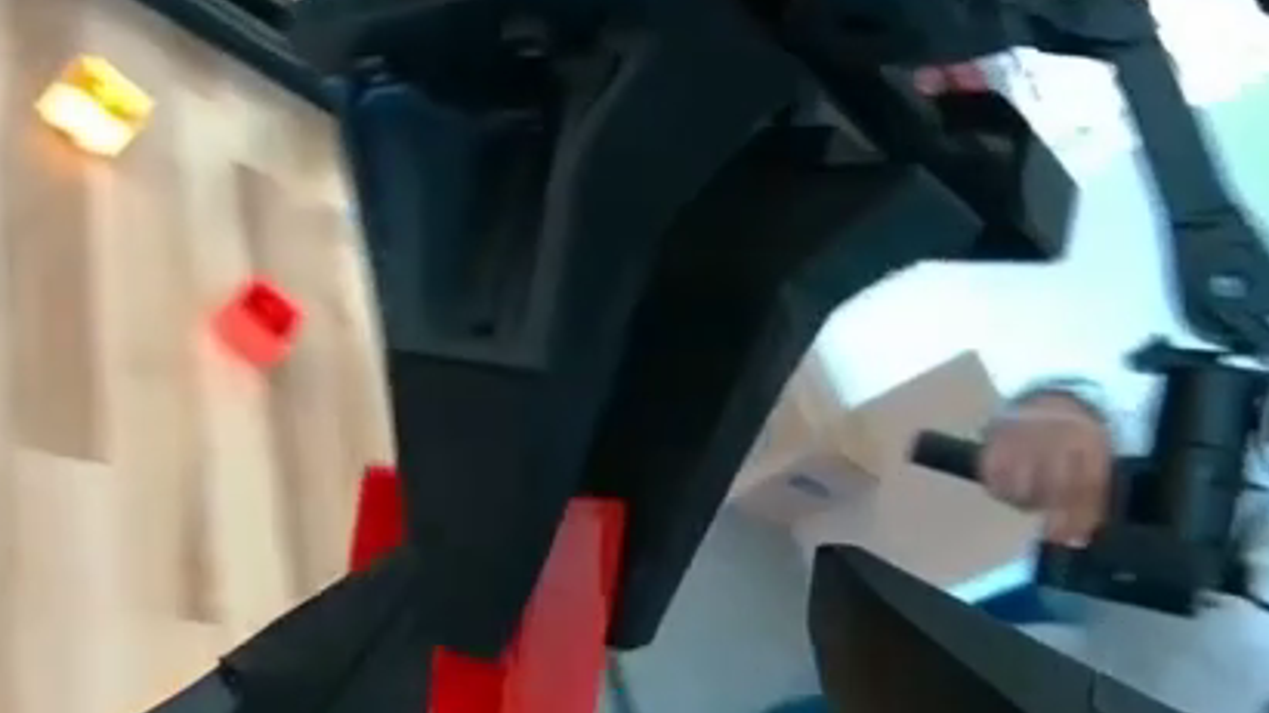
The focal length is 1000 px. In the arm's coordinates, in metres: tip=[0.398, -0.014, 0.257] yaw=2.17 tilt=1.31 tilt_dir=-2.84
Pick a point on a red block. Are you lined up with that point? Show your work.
Red block: pixel (535, 637)
Going straight down, the gripper lands at: (525, 655)
Gap right in the picture ≈ 0.001 m
Gap up in the picture ≈ 0.003 m
Picture right, in the arm's axes = (cos(yaw), sin(yaw)) = (cos(2.17), sin(2.17)) = (-0.564, 0.826)
Picture up, in the arm's axes = (-sin(yaw), cos(yaw)) = (-0.826, -0.564)
Move = gap right × picture right + gap up × picture up = 0.001 × (-0.564, 0.826) + 0.003 × (-0.826, -0.564) = (-0.003, -0.001) m
New position = tip + move = (0.398, -0.014) + (-0.003, -0.001) = (0.395, -0.015) m
Length of the move = √((-0.003)² + (-0.001)²) = 0.003 m
Lined up (within 0.02 m)? 0.003 < 0.02, so yes
